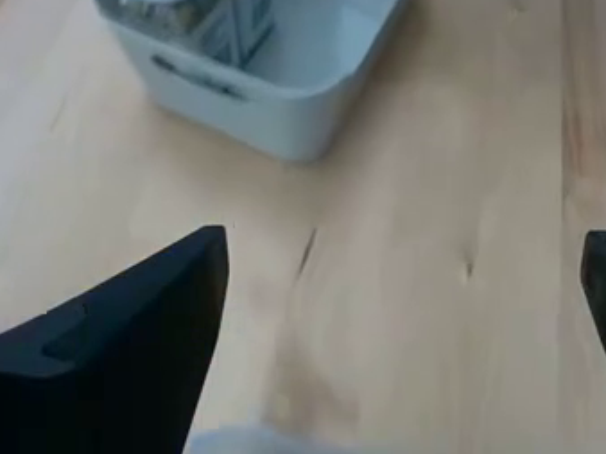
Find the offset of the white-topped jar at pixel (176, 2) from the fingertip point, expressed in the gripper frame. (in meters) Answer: You'd move 0.087m to the left, 0.030m up and 0.182m forward.
